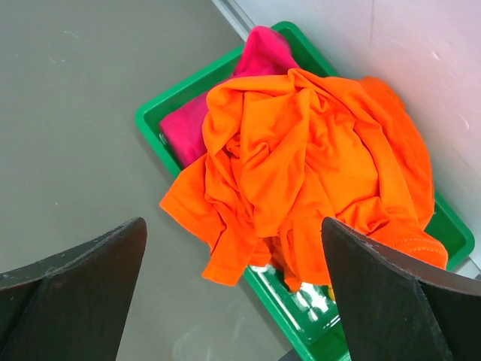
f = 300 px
Looking at this photo's reflection in a mirror, which side of the picture is the green tray at column 154, row 120 on, right or left?

right

If you covered the right half of this photo with your hand, would most of the green tray at column 154, row 120 still be visible?

yes

